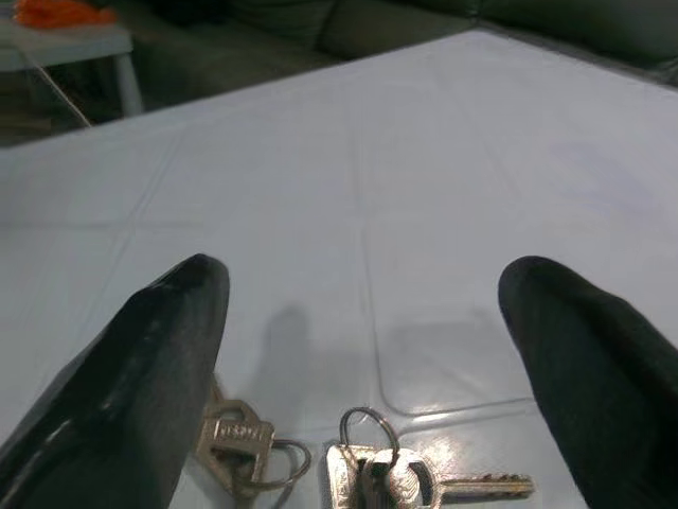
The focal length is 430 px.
What is the true 3D distance from the spot at pixel [430, 204] to the spot at pixel [83, 247]? In centimeters, please. Number only.
16.8
how much farther is the spot at pixel [430, 204] compared to the spot at pixel [242, 252]
In centimeters, please. Number only.
5.3
Depth reading at the spot at pixel [417, 141]? In centimeters, please. Number only.
29.6
Which object lies further away from the lens, the spot at pixel [465, 459] or the spot at pixel [358, 270]?
spot at pixel [358, 270]
Estimate the camera's range to the spot at pixel [23, 185]. In centimeters, please. Number only.
19.4
What is the distance between the camera and the spot at pixel [83, 247]? In centimeters, please. Number only.
17.1
What's the straight distance from the spot at pixel [358, 270] over to the spot at pixel [465, 459]? In centimeters, please. Number only.
8.4
